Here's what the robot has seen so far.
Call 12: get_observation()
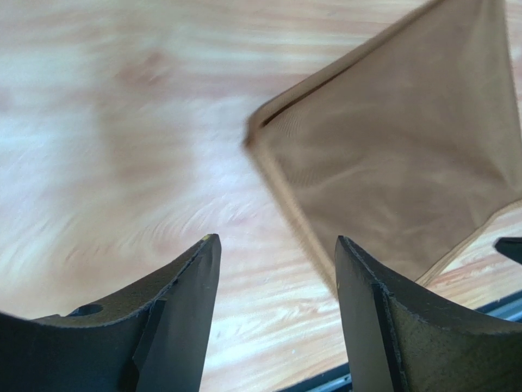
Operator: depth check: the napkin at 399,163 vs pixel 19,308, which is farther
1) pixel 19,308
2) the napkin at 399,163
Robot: 2)
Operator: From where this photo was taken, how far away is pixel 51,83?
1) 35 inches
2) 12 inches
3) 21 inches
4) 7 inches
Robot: 4)
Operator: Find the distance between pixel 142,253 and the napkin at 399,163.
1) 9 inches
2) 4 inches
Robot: 1)
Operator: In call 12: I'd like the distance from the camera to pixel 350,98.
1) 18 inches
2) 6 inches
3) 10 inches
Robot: 3)
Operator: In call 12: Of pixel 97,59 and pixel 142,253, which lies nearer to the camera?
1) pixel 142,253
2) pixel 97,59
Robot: 2)
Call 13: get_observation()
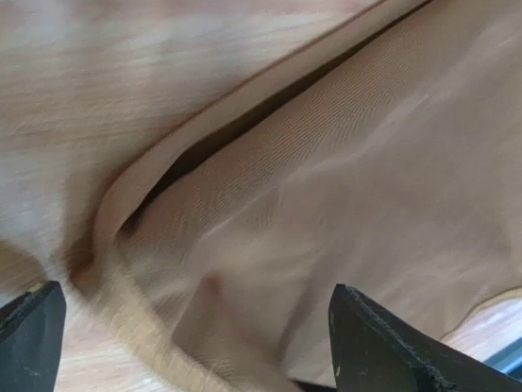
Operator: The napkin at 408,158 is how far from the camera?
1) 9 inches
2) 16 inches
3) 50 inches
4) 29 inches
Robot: 1)
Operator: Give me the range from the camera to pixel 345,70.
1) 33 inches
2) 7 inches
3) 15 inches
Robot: 2)
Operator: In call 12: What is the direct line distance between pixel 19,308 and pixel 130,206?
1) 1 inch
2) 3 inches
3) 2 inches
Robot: 2)
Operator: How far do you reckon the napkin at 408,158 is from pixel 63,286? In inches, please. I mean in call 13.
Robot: 6 inches
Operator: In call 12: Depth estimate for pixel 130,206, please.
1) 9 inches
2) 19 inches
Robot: 1)
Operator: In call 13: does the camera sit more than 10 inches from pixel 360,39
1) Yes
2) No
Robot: 2)
